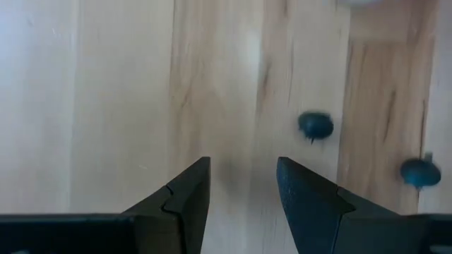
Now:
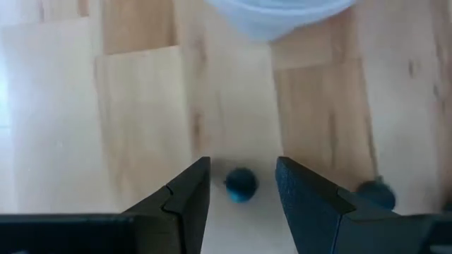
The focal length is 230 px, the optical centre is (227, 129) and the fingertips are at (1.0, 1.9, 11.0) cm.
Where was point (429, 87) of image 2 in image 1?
out of view
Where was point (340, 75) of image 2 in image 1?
[409, 57]
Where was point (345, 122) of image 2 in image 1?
[403, 102]
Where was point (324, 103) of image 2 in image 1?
[389, 81]
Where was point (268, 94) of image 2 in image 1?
[340, 61]
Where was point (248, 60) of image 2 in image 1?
[327, 21]
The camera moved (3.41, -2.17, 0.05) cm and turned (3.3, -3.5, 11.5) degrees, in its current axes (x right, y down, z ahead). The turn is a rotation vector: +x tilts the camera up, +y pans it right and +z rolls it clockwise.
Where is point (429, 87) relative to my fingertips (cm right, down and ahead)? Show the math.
In image 1: out of view, so can't triangulate
Depth ≈ 10.4 cm
Right of the camera ≈ 9.3 cm
Down from the camera ≈ -2.0 cm
From the fingertips = (right, down, depth) − fingertips = (9.3, -2.0, 10.4) − (1.0, 1.9, 11.0) = (8.3, -3.9, -0.6) cm
Between the fingers? no
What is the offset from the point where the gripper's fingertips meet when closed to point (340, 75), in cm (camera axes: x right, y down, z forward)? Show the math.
In image 1: (409, 57)
Lens distortion: small
Without the rotation = (409, 57) rotated by (-3.3, 3.5, -11.5) degrees = (411, 31)
Disparity in x = 411 − 340 = 71 px
Pixels from centre = 411 − 227 = 184 px
Depth = (focal length × move right − pixels from centre × move ahead) / disparity = (230 × 3.41 − 184 × 0.05) / 71 = (784.3 − 9.2) / 71 = 775.1 / 71 = 10.9 cm
Right of the camera = (x − centre x) × depth / focal length = (340 − 227) × 10.9 / 230 = 5.4 cm
Down from the camera = (y − centre y) × depth / focal length = (75 − 129) × 10.9 / 230 = -2.6 cm
From the fingertips = (right, down, depth) − fingertips = (5.4, -2.6, 10.9) − (1.0, 1.9, 11.0) = (4.4, -4.5, -0.1) cm
Between the fingers? no
